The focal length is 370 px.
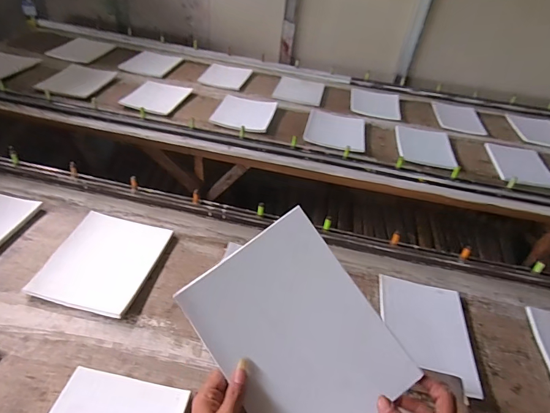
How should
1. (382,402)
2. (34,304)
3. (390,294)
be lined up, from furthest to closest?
(390,294) > (34,304) > (382,402)

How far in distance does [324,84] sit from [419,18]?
560mm

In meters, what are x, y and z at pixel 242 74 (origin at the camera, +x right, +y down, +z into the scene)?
(-0.147, -0.593, 1.684)

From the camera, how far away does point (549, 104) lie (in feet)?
5.50

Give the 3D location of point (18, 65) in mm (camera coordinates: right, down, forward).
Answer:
(-983, -541, 1436)

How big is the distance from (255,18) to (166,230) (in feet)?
4.80

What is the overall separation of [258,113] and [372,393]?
45.07 inches

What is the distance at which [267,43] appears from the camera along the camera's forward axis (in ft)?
6.65

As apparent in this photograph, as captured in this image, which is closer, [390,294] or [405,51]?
[390,294]

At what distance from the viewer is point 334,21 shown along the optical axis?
1.89 meters

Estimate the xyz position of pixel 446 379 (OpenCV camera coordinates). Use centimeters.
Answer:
(31.9, 32.3, 69.8)

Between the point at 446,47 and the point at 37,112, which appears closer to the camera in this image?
the point at 37,112

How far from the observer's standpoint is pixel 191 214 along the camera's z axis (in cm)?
103.9

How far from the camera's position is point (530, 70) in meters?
2.06

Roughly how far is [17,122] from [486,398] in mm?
1887

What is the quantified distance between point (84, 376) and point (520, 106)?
1.94 metres

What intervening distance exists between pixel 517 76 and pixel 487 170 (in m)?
1.17

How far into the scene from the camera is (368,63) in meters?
1.96

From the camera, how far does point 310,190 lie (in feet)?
5.63

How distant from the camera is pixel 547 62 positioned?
1.99 meters

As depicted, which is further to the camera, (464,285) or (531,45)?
(531,45)

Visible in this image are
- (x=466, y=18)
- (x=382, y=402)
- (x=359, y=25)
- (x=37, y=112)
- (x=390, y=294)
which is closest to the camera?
(x=382, y=402)

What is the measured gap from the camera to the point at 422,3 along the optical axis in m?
1.74
